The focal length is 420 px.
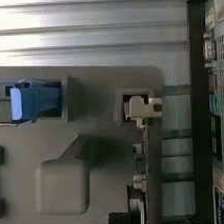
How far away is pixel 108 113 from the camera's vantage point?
0.374 m

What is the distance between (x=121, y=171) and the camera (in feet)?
1.230

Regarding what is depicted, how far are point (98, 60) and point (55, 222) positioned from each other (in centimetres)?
15.1

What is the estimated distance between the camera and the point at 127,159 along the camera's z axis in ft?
1.228

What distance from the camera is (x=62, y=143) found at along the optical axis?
14.79 inches

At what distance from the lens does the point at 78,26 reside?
0.375 metres

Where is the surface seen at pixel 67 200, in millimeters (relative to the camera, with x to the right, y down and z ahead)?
(-24, 50, 237)

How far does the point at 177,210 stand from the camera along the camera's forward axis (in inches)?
14.98

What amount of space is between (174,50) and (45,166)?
0.185 m

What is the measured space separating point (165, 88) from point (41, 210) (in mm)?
179

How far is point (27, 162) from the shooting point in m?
0.378

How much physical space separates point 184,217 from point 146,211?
93 mm

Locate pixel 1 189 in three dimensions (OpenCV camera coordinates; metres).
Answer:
(-0.098, 0.070, 0.380)

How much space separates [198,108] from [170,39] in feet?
0.223

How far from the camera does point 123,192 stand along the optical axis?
376 mm

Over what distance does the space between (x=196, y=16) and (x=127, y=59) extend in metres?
0.072

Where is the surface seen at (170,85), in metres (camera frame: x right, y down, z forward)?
(0.054, -0.024, 0.374)

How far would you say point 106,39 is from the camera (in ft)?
1.228
